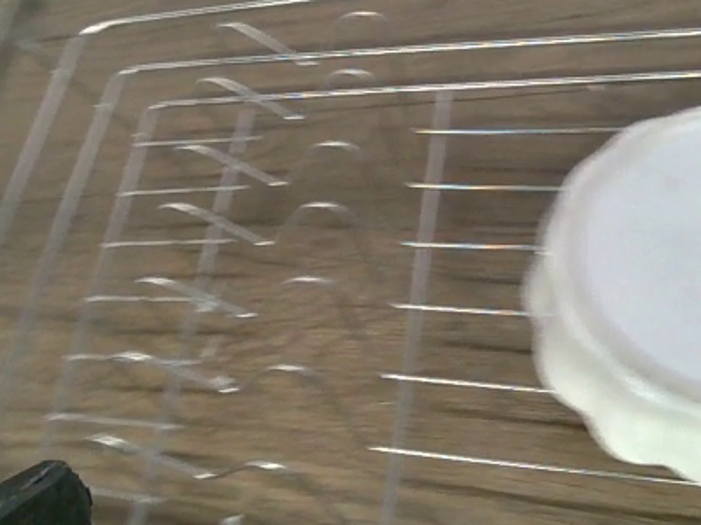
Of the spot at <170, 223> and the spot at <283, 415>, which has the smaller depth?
spot at <283, 415>

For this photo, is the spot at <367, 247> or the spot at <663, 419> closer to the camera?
spot at <663, 419>

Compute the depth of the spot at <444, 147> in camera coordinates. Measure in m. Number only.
0.353

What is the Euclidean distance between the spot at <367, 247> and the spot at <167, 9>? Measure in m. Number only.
0.248

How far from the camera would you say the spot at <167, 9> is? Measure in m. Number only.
0.472

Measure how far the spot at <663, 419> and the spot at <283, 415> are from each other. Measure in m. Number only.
0.171

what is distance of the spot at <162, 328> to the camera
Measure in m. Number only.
0.362

